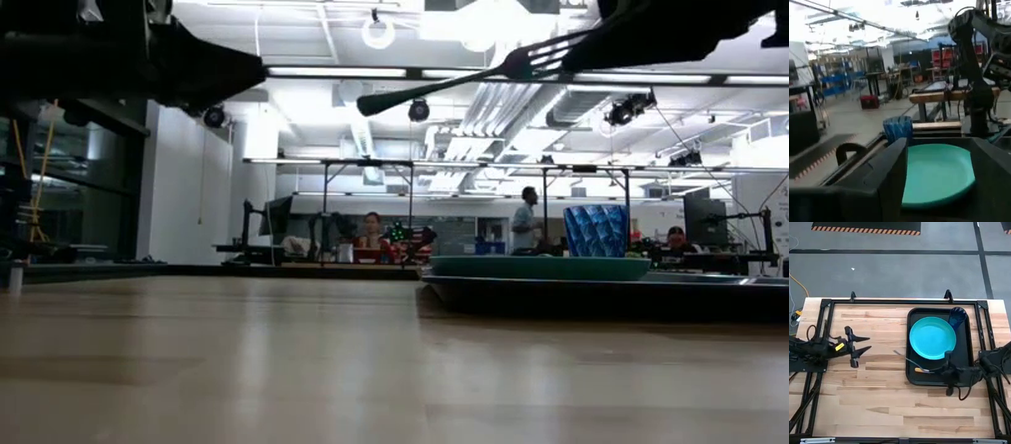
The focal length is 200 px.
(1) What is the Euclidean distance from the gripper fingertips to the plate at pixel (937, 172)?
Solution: about 40.6 centimetres
